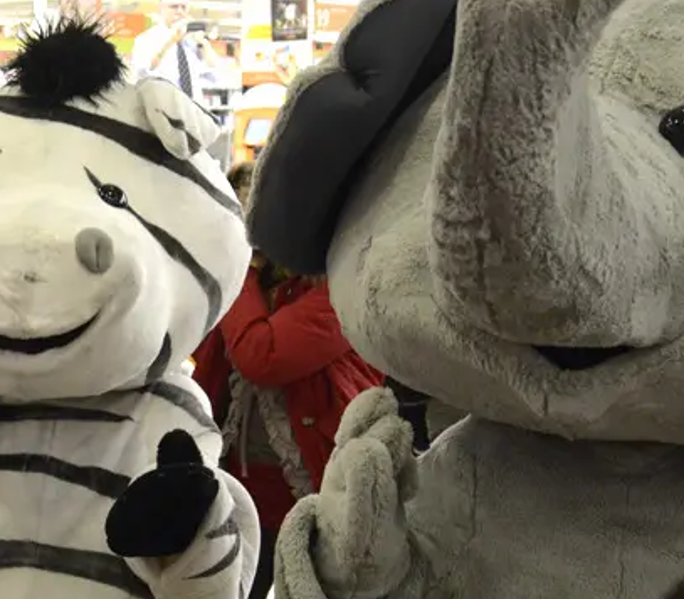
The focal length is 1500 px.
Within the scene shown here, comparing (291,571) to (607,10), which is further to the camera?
(291,571)

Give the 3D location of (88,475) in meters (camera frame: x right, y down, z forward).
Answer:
(-0.34, 0.24, 2.01)

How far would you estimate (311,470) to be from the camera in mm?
2892

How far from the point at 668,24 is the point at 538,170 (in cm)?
45

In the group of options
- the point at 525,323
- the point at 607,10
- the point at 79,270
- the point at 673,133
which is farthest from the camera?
the point at 79,270

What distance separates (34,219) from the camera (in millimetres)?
1903

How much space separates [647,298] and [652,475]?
0.88 feet

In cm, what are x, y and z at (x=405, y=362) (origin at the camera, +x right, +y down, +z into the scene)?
(6, 6, 137)

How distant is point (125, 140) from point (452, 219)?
110 cm

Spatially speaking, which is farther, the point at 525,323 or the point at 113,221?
the point at 113,221

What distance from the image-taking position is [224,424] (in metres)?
2.98

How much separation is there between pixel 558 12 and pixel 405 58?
0.45 m

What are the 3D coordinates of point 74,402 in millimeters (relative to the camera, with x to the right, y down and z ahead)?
(-365, 141, 2035)

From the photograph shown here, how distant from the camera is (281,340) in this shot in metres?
2.78

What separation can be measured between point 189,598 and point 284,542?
0.53 meters

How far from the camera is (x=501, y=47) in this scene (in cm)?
96

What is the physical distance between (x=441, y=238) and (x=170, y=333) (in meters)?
1.01

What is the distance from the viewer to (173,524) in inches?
72.0

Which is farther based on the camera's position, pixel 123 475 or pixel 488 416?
pixel 123 475

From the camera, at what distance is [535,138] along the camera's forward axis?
39.8 inches

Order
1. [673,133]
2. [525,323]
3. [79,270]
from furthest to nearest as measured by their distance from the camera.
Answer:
[79,270]
[673,133]
[525,323]

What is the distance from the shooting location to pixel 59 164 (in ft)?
6.65

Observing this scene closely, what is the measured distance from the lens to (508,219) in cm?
104
